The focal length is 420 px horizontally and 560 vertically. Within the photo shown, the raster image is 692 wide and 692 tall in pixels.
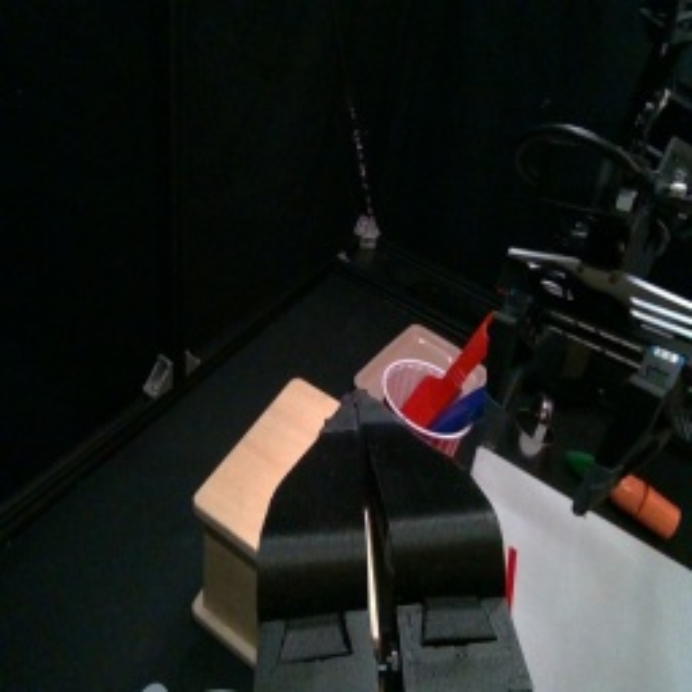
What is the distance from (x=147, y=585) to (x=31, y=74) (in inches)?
12.03

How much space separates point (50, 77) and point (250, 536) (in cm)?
28.8

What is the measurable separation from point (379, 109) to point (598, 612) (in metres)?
0.697

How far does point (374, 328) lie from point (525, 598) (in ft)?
1.257

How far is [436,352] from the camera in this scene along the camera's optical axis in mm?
674

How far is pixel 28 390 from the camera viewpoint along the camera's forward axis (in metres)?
0.351

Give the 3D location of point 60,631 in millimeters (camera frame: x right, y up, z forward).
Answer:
(-219, -159, 316)

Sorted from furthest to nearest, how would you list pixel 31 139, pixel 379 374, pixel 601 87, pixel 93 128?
pixel 601 87 > pixel 379 374 > pixel 93 128 > pixel 31 139

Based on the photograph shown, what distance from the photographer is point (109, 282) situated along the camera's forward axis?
39.2 cm

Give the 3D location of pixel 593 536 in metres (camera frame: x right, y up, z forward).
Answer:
(0.287, -0.159, 0.479)

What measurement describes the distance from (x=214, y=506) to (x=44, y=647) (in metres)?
0.156

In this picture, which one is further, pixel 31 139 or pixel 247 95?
pixel 247 95

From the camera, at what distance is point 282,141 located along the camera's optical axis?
1.855 ft

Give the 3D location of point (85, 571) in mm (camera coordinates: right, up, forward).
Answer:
(-220, -138, 347)

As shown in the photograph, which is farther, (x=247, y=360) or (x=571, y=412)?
(x=571, y=412)

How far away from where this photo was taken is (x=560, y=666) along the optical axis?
36.7 cm

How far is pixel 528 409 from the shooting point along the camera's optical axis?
54.9 cm

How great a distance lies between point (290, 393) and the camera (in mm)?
383

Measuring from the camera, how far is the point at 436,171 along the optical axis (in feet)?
2.739

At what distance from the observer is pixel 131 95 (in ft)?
1.176

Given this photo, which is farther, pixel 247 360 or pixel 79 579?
pixel 247 360

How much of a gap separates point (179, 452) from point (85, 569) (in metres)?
0.121

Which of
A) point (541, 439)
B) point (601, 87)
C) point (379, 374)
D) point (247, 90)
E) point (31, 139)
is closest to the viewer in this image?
point (31, 139)
